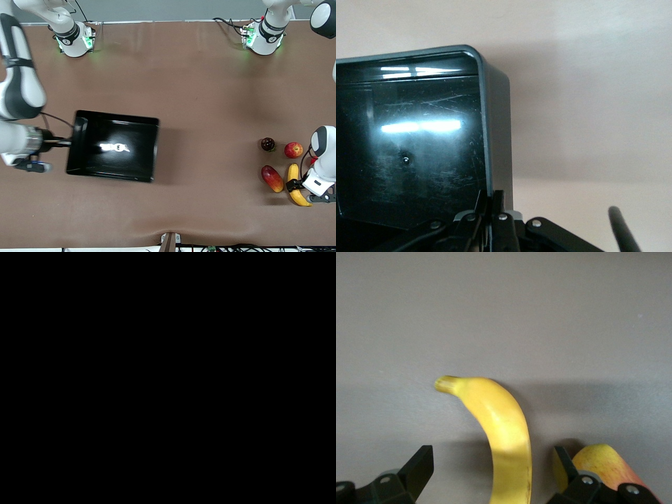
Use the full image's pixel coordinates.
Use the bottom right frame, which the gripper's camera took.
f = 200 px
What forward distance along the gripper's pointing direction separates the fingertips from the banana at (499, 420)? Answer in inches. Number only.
0.3
